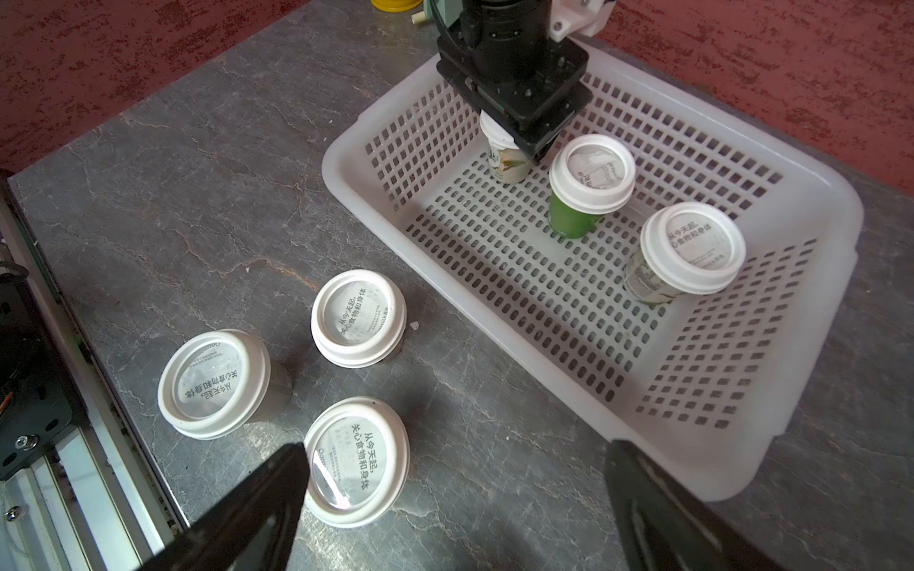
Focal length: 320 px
The end effector points straight at the green cup at <591, 173> after shifting 12.2 cm right and 4.0 cm up.
From the hand camera's perspective, the yogurt cup at <506, 165> is offset from the gripper centerline by 3.7 cm up.
Straight-line range from the fingertips to the pale cup at <692, 248>: 26.4 cm.
